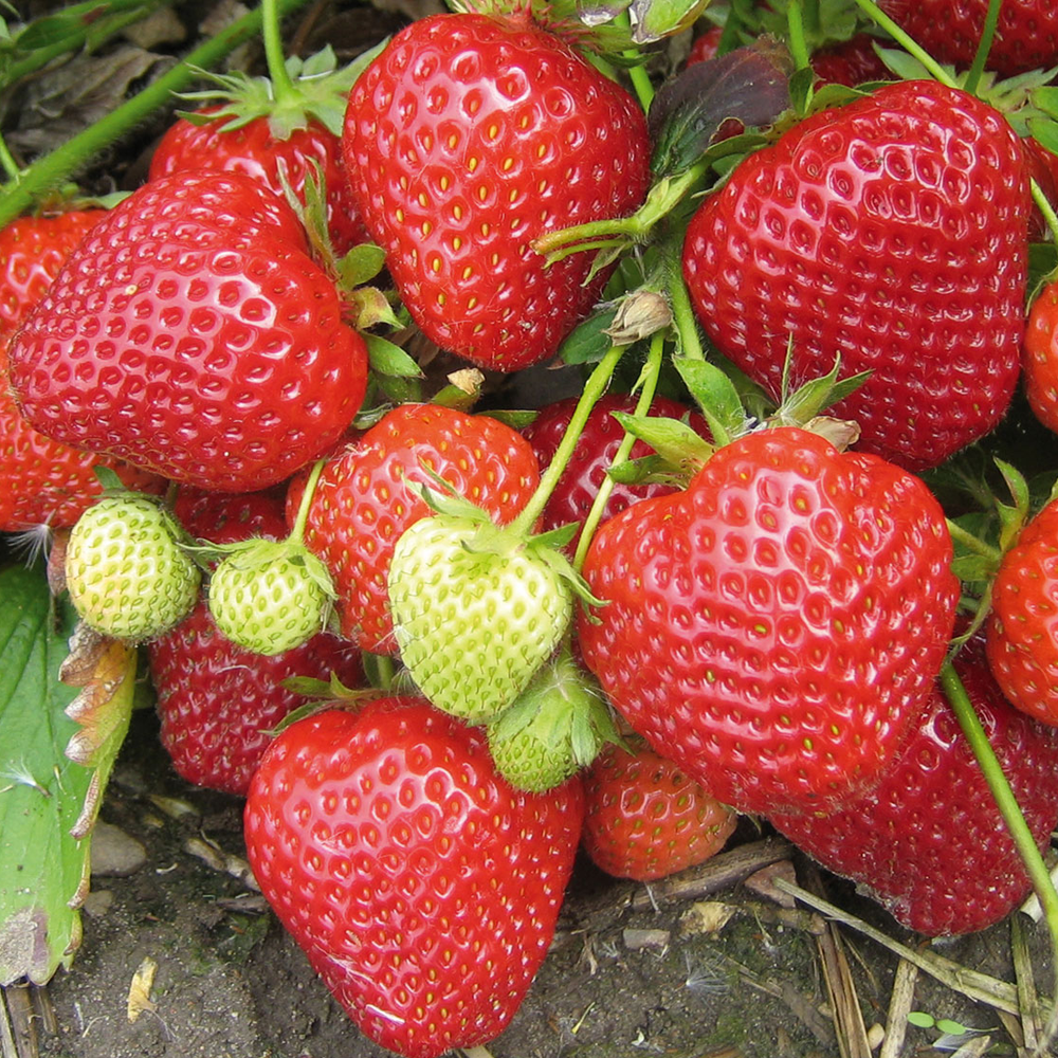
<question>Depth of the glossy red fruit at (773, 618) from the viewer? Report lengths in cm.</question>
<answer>17.4 cm</answer>
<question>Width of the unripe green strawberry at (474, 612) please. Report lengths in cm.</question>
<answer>1.9 cm</answer>
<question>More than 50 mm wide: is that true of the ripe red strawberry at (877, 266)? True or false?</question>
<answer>false</answer>
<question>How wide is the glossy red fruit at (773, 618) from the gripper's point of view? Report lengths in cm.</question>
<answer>3.7 cm</answer>
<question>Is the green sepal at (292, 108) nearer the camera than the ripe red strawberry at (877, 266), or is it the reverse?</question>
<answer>the ripe red strawberry</answer>
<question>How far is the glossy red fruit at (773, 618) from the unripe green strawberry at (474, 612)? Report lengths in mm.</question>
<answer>31 mm</answer>
